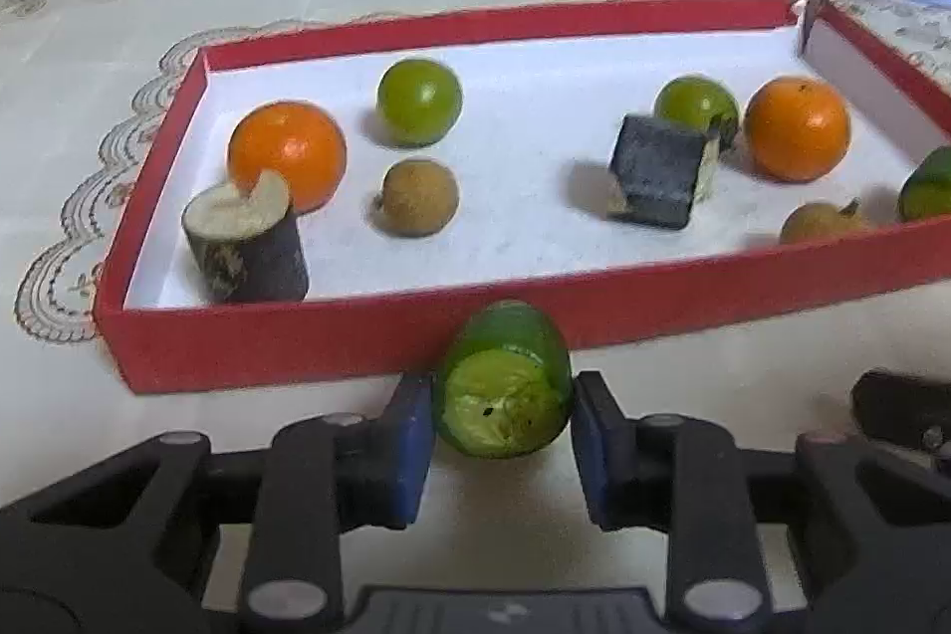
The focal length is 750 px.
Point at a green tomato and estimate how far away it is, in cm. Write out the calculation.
Position in the image: (418, 95)
Edge pixels: (377, 102), (461, 102)
Size in the image = 461 - 377 = 84 px
Real size: about 3.3 cm
Depth = focal length * real size / size in the image = 750 * 3.3 / 84 = 29.5 cm
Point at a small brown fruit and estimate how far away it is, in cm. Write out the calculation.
Position in the image: (418, 202)
Edge pixels: (407, 236), (431, 161)
Size in the image = sqrt((431 - 407)^2 + (236 - 161)^2) = 79 px
Real size: about 2.6 cm
Depth = focal length * real size / size in the image = 750 * 2.6 / 79 = 24.7 cm
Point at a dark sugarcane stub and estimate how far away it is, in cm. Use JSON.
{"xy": [247, 252], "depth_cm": 19.8}
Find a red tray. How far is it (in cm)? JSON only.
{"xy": [164, 350], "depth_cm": 18.0}
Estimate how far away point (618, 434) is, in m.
0.108
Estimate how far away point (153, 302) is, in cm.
21.7
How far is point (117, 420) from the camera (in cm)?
18.3
